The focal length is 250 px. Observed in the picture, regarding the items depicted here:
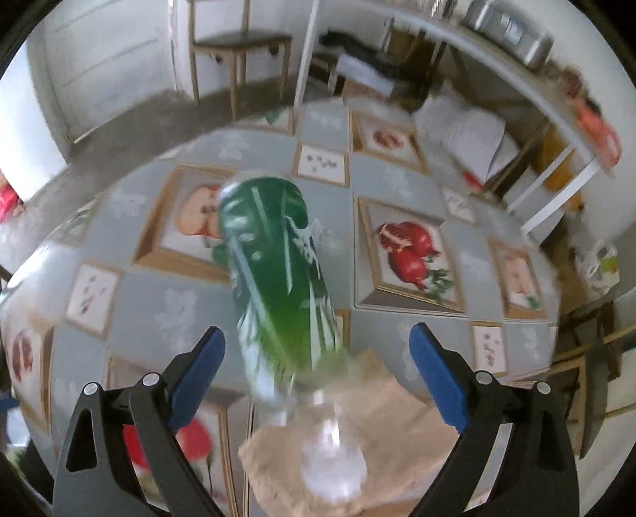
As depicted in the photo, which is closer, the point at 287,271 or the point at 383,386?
the point at 287,271

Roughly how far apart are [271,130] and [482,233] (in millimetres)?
325

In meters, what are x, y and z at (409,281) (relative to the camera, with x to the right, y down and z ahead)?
(0.091, 0.018, 0.226)

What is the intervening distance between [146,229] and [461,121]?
1.186 metres

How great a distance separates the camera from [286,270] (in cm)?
13.5

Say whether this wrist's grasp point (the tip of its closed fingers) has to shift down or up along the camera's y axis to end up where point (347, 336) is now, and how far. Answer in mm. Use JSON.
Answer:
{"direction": "down", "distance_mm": 23}

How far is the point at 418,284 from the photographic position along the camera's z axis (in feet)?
0.741

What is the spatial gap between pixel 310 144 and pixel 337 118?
0.096 m

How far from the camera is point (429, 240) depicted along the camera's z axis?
256 mm

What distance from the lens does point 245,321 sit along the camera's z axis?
0.129 meters

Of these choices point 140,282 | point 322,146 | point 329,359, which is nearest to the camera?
point 329,359

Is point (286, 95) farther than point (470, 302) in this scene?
Yes

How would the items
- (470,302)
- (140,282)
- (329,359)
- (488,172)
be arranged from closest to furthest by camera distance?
(329,359) → (140,282) → (470,302) → (488,172)

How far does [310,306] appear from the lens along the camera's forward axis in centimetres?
13.0

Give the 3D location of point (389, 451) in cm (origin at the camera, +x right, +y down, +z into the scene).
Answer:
(6.1, 15.4, 14.8)

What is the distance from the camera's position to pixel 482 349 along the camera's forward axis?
0.206 metres

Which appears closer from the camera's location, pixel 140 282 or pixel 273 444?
pixel 273 444

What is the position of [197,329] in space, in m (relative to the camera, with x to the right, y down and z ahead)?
(-0.090, 0.051, 0.167)

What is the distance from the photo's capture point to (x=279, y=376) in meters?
0.112

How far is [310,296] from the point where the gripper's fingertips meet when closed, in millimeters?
19

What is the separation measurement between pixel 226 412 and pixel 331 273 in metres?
0.143

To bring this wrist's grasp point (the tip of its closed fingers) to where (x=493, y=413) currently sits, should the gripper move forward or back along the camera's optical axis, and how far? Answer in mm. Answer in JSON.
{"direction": "back", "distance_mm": 83}

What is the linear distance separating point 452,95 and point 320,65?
826 mm

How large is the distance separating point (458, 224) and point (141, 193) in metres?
0.384

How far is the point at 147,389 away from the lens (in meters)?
0.058

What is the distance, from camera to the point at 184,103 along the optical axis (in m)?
1.023

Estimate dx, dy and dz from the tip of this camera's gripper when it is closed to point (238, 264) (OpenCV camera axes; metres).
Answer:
(-0.047, -0.036, 0.011)
